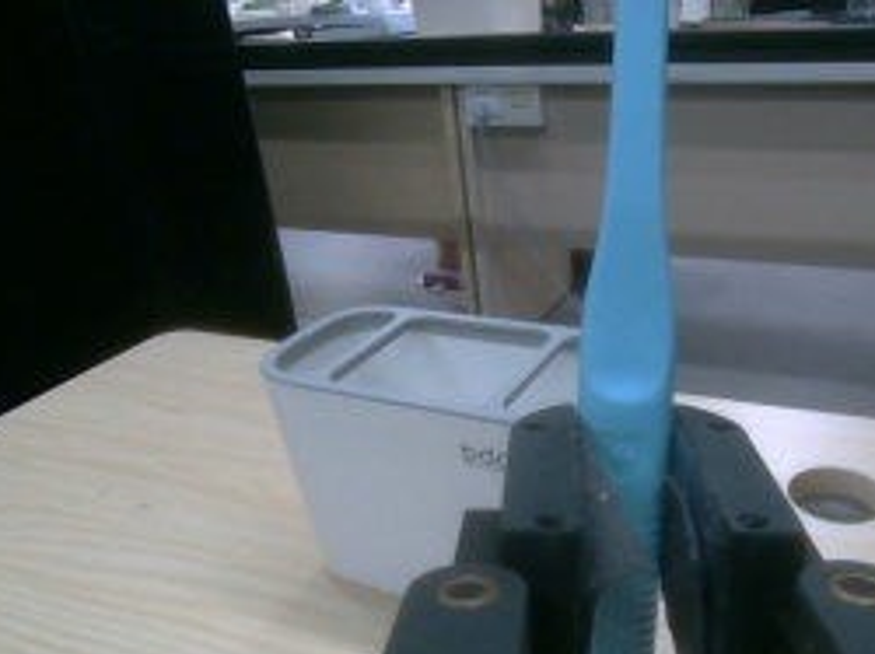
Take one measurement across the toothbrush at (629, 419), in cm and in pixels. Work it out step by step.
Real size ≈ 1.1 cm
Endpoints: (584, 417), (671, 422)
Size in the image = √((671 − 584)² + (422 − 417)²) = 87 px
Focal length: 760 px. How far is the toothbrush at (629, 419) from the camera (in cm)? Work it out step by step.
Depth = focal length × real size ÷ size in the image = 760 × 1.1 ÷ 87 = 9.6 cm
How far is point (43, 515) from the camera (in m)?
0.424
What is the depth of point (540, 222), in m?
1.690
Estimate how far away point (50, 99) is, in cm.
125.2
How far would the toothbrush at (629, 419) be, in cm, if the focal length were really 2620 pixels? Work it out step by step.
Depth = focal length × real size ÷ size in the image = 2620 × 1.1 ÷ 87 = 33.1 cm
